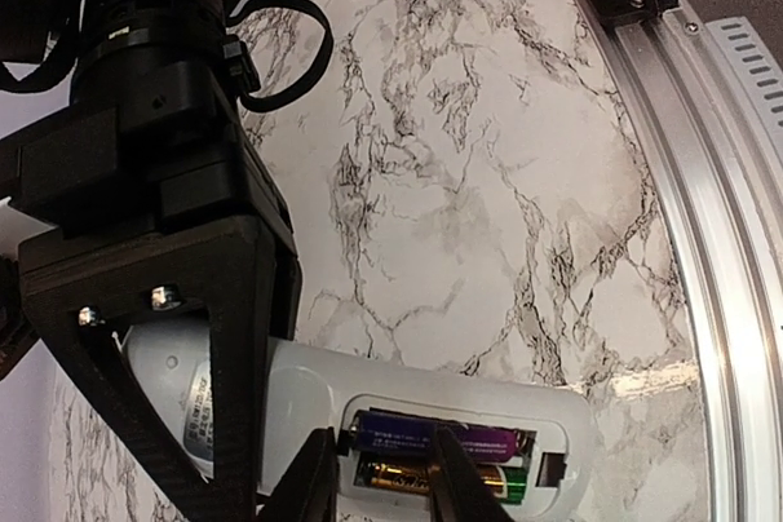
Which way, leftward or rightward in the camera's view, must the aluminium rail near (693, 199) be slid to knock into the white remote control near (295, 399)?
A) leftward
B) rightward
A
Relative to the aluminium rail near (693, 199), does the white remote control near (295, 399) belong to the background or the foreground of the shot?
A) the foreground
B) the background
A
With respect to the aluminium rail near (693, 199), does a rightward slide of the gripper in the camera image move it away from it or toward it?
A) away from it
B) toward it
B
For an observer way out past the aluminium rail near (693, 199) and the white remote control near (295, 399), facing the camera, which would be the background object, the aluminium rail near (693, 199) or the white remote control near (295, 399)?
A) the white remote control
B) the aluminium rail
A
